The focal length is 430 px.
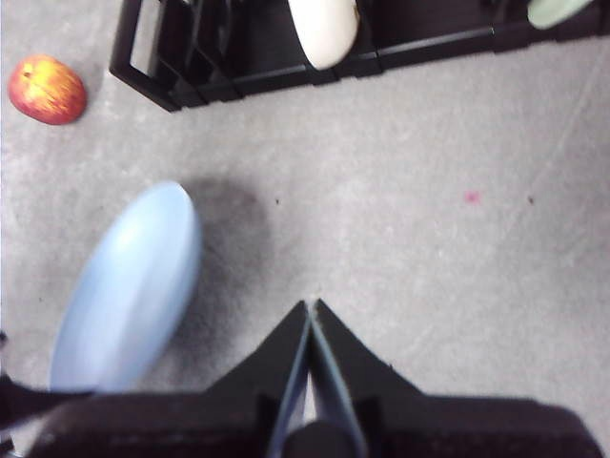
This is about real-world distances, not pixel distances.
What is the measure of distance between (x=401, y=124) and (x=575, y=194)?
135 millimetres

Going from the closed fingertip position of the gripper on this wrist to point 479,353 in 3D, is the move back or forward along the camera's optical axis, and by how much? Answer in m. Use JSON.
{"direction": "forward", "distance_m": 0.155}

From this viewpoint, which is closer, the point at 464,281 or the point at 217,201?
the point at 464,281

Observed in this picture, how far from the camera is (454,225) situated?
31.5 cm

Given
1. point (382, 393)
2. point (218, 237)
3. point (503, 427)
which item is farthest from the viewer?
point (218, 237)

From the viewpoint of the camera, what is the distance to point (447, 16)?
348mm

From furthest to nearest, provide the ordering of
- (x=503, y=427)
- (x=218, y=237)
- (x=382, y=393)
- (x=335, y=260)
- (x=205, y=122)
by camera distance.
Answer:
(x=205, y=122), (x=218, y=237), (x=335, y=260), (x=382, y=393), (x=503, y=427)

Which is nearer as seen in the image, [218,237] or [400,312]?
[400,312]

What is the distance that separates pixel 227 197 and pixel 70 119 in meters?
0.25

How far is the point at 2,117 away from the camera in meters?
0.61

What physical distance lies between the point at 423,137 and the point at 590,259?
5.64 inches

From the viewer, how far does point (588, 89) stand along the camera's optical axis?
299 millimetres

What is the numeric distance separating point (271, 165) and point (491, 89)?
0.632 feet

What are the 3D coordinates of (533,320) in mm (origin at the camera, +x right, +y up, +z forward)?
(143, -60, 280)

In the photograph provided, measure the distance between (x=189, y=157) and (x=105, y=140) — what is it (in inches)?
5.23

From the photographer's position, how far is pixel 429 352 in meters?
0.30

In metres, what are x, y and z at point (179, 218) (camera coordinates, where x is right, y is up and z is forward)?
(-0.107, 0.007, 0.347)

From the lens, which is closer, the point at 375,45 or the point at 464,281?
the point at 464,281

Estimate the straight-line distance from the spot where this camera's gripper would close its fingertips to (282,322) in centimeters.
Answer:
2.4

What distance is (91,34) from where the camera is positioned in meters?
0.56

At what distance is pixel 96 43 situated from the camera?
0.55 metres

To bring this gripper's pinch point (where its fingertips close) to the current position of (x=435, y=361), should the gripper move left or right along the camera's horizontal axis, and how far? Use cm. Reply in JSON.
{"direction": "right", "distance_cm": 8.5}

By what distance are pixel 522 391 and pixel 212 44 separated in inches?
14.53

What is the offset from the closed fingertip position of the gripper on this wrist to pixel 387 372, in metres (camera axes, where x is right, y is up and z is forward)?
(0.015, -0.004, -0.046)

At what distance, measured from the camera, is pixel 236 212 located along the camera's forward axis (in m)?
0.40

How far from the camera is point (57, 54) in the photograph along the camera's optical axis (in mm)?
586

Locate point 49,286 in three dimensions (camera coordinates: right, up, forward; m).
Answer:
(-0.295, -0.066, 0.483)
